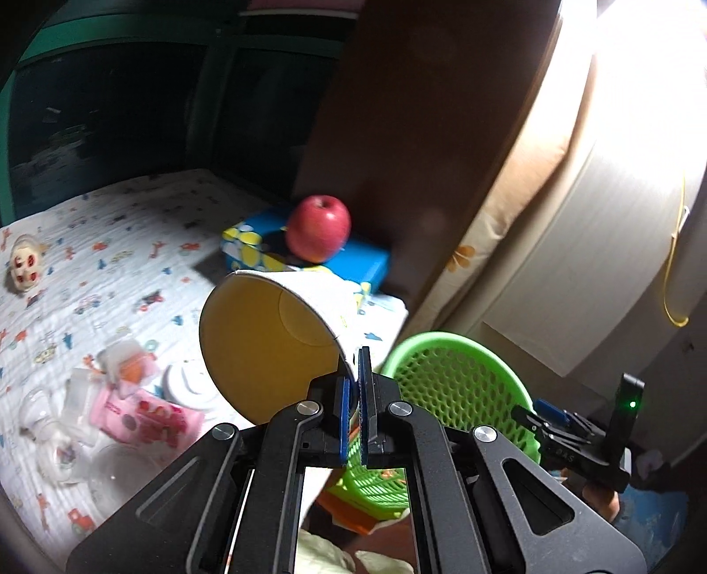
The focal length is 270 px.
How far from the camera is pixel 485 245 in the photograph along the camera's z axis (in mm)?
676

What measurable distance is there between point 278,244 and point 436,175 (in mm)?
253

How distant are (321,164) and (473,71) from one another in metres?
0.297

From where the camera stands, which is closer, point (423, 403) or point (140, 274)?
point (140, 274)

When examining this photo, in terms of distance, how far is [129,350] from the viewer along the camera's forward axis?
9.52 inches

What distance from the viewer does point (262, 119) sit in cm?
58.0

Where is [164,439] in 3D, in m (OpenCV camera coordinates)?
(-0.191, 0.154, 0.189)

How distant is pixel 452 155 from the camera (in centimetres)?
34.7

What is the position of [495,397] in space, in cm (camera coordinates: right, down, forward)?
(23.1, 18.6, 38.3)

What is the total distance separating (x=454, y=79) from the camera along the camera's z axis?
11.41 inches

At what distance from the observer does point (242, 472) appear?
60 millimetres

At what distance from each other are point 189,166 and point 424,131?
2.292 feet

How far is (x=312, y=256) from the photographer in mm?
341

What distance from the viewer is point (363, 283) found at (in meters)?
0.358

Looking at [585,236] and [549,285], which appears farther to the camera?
[549,285]

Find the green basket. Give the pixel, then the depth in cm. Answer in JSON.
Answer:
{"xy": [460, 384], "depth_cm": 42.3}

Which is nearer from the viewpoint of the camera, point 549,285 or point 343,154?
point 343,154

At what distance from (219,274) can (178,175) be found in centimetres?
43.2
